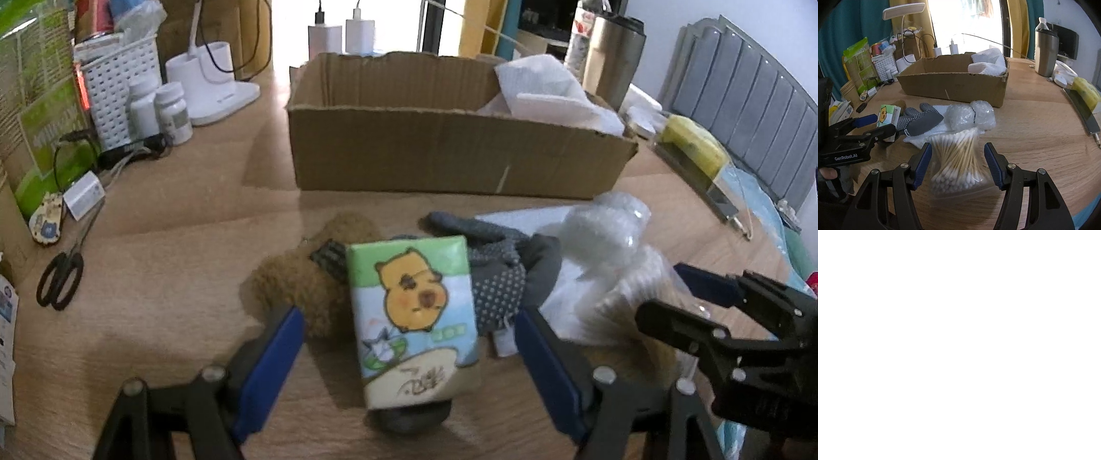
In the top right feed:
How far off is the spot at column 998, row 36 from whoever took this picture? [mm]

~987 mm

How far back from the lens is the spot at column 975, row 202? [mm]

~94 mm

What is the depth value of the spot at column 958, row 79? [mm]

~179 mm

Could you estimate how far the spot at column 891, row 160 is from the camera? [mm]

~147 mm

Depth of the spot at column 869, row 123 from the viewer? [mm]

~171 mm

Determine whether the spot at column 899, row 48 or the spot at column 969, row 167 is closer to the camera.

the spot at column 969, row 167

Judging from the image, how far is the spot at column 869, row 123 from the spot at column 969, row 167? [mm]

~212 mm

